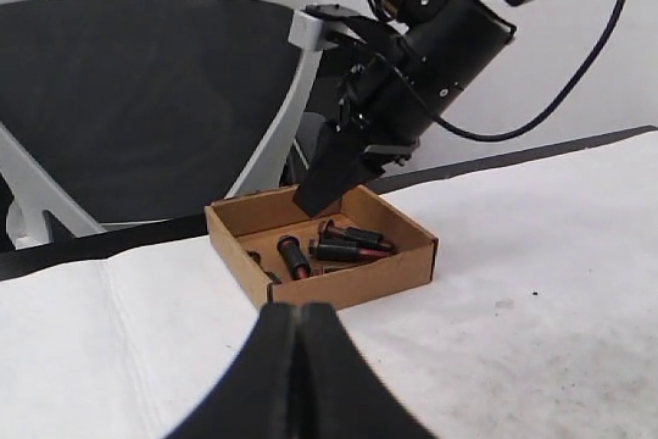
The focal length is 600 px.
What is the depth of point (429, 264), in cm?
49.7
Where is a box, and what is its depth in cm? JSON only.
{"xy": [250, 222], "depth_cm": 59.3}
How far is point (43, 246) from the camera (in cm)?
58.9
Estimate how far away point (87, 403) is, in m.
0.39
